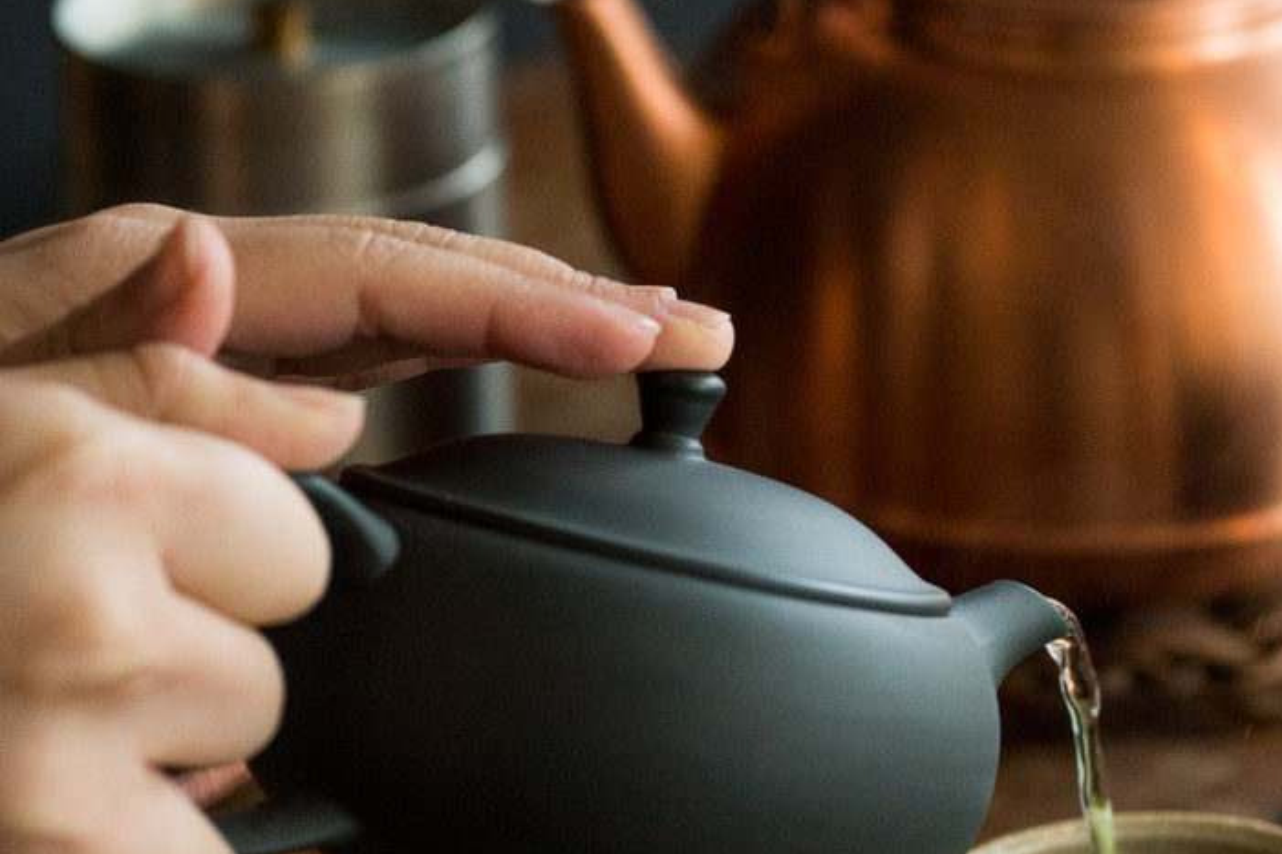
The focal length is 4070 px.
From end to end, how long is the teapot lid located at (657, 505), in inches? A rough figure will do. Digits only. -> 3
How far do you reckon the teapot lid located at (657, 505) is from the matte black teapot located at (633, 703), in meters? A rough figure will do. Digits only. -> 0.03
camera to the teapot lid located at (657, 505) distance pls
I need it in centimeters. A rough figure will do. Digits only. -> 57
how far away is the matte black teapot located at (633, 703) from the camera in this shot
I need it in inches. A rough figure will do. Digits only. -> 22
